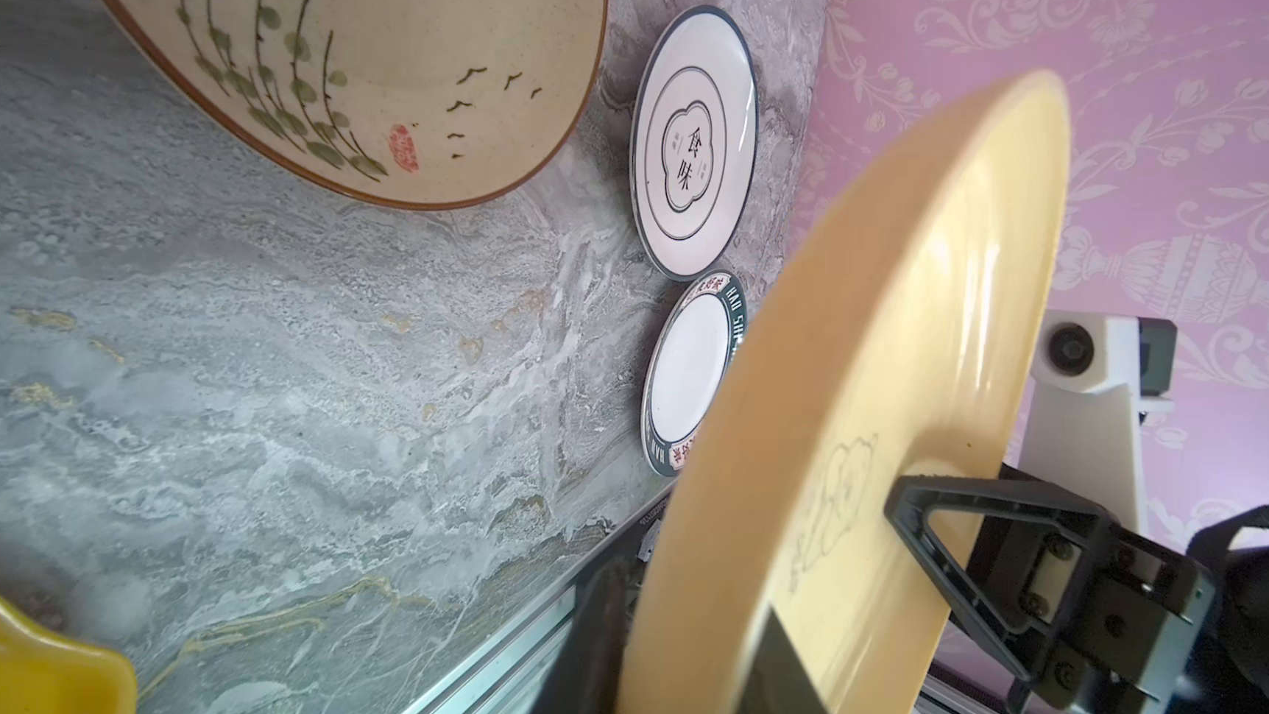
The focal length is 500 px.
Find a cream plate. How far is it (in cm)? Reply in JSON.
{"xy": [372, 15], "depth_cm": 17.9}
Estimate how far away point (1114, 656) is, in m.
0.17
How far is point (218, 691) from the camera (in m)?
0.19
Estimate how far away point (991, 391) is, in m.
0.20
